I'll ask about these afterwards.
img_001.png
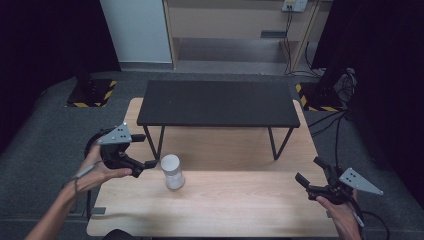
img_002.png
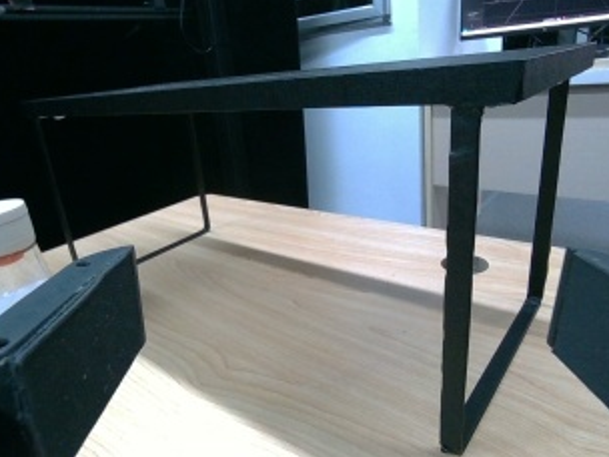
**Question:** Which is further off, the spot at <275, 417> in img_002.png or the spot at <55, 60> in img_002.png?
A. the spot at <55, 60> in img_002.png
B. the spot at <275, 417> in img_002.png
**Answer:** A. the spot at <55, 60> in img_002.png

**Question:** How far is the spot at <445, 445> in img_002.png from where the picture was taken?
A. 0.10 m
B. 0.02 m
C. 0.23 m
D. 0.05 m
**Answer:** C. 0.23 m

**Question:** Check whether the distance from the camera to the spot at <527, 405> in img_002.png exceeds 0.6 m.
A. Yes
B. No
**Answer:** B. No

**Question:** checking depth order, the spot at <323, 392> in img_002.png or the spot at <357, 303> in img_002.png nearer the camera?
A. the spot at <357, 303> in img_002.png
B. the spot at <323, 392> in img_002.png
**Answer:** B. the spot at <323, 392> in img_002.png

